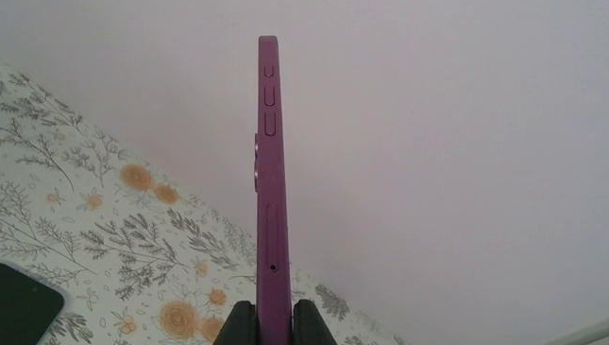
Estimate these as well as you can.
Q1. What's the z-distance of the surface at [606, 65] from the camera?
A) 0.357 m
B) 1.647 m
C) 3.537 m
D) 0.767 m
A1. A

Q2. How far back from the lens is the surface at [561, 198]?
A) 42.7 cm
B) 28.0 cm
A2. A

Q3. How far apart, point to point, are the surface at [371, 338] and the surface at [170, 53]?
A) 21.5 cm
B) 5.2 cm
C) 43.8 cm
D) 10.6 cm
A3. C

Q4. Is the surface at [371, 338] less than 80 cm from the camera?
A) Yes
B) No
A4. A

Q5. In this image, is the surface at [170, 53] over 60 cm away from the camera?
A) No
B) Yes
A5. A

